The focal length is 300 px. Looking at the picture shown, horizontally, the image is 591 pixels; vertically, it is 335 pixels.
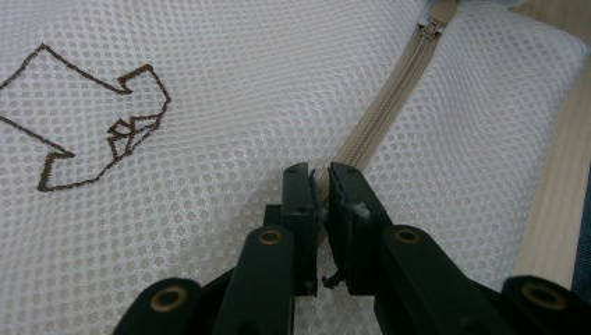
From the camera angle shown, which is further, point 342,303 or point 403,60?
point 403,60

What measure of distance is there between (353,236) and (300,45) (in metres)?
0.095

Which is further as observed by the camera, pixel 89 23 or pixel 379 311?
pixel 89 23

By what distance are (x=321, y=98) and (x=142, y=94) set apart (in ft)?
0.265

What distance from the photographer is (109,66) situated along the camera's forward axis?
0.135 m

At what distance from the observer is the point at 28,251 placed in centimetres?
10.4

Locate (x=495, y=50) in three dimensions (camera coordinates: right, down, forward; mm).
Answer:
(93, -55, 140)

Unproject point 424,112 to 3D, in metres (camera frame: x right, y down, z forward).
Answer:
(0.047, -0.020, 0.111)

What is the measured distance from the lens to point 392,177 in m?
0.102

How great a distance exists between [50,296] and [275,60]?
11.3 centimetres

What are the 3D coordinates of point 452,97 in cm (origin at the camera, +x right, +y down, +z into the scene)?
(6.2, -2.8, 12.0)

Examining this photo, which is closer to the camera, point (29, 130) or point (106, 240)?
point (106, 240)

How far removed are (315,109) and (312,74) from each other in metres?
0.020

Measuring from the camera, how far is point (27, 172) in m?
0.118

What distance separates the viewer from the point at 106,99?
131 millimetres

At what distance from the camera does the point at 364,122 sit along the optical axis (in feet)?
0.358

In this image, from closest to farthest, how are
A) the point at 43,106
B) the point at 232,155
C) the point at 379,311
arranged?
the point at 379,311, the point at 232,155, the point at 43,106

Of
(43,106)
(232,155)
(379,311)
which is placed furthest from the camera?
(43,106)

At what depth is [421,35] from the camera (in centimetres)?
13.6

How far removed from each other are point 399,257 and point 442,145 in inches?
2.52

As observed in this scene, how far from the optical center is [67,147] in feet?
0.402

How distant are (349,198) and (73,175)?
11.1 cm

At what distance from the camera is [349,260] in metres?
0.075
